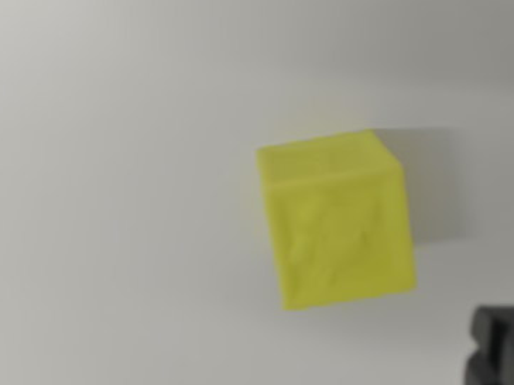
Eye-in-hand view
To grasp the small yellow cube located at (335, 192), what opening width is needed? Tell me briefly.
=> Measured across, the small yellow cube located at (335, 192) comes to 55 millimetres.
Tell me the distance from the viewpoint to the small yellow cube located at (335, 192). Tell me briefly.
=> The small yellow cube located at (335, 192) is at a depth of 280 millimetres.
